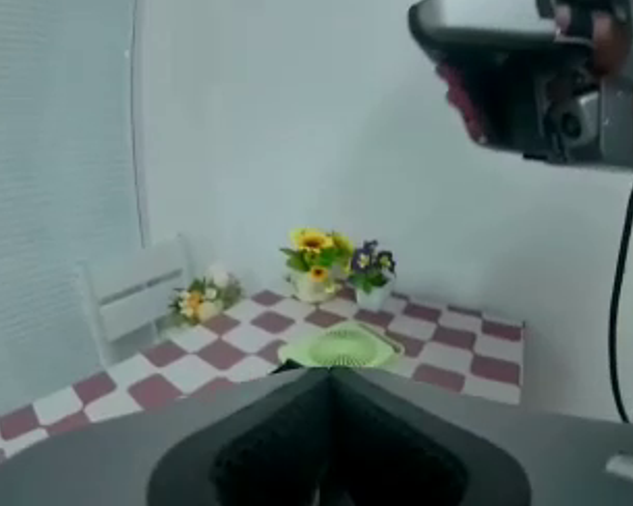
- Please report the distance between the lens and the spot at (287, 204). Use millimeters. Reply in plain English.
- Looking through the camera, the spot at (287, 204) is about 931 millimeters away.
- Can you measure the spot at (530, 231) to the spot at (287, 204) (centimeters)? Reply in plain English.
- The Euclidean distance from the spot at (530, 231) to the spot at (287, 204) measures 65.3 centimeters.
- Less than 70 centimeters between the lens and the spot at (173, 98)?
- Nope.
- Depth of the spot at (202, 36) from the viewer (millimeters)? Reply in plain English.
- The estimated depth of the spot at (202, 36) from the camera is 918 millimeters.
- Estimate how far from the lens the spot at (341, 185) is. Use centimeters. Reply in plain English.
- In camera coordinates, the spot at (341, 185) has a depth of 81.1 centimeters.
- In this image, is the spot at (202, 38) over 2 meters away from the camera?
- Nope.
